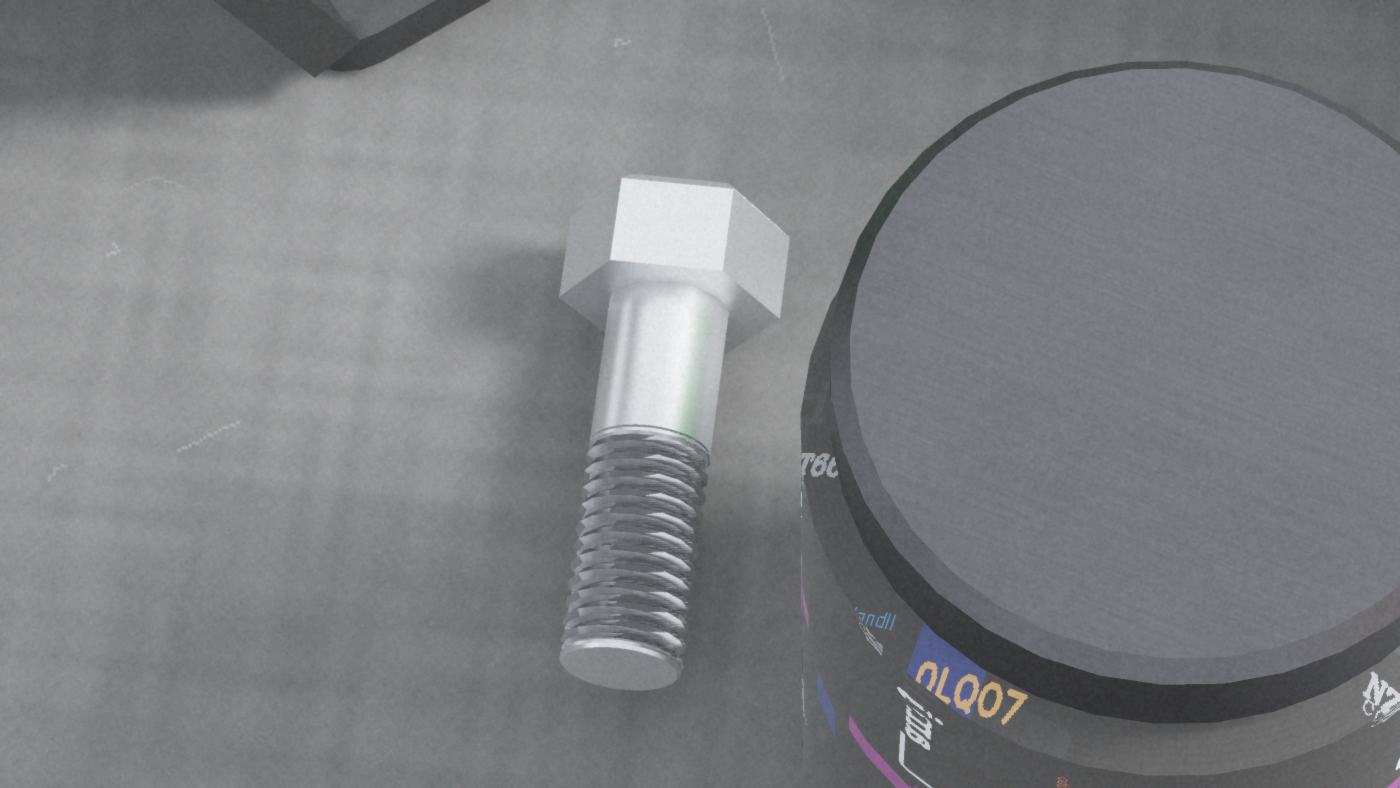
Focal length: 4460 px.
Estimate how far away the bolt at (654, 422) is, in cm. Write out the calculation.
Real size ≈ 6.6 cm
Edges: (621, 688), (685, 179)
Size in pixels = sqrt((685 - 621)^2 + (688 - 179)^2) = 513 px
Depth = focal length * real size / size in pixels = 4460 * 6.6 / 513 = 57.4 cm
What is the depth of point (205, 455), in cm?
58.5
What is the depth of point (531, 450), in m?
0.58
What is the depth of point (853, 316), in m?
0.46
